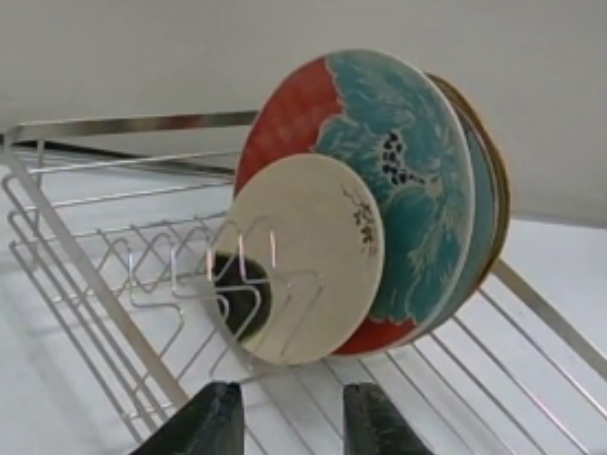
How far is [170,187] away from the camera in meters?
0.772

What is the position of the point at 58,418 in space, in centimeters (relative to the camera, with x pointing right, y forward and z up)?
(-15.2, 52.7, -11.9)

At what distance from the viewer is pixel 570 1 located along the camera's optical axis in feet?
2.834

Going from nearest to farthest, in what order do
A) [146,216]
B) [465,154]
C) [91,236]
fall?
[465,154] → [91,236] → [146,216]

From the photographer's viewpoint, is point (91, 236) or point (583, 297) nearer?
point (91, 236)

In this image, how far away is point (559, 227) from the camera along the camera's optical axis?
0.980 metres

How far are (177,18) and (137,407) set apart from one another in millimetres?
347

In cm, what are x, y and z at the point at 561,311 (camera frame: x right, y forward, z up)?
(25.4, 83.4, -8.2)

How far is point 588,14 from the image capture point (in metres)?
0.880

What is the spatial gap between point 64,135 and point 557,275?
506 mm

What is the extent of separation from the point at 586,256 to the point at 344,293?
1.537ft

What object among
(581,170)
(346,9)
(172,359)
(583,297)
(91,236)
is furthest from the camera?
(581,170)

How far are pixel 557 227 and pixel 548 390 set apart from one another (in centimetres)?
29.9

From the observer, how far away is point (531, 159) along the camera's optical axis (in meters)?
0.976

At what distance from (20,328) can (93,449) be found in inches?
4.25

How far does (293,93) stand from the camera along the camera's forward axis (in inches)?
25.28

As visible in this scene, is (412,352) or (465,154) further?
(412,352)

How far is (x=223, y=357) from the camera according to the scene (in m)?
0.623

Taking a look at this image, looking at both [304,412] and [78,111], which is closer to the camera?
[304,412]

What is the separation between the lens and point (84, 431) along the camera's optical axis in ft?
1.725

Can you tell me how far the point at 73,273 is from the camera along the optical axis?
2.102ft

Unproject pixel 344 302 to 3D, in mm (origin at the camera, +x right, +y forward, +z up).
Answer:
(28, 575, -51)

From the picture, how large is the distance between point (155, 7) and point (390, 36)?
22.3 centimetres
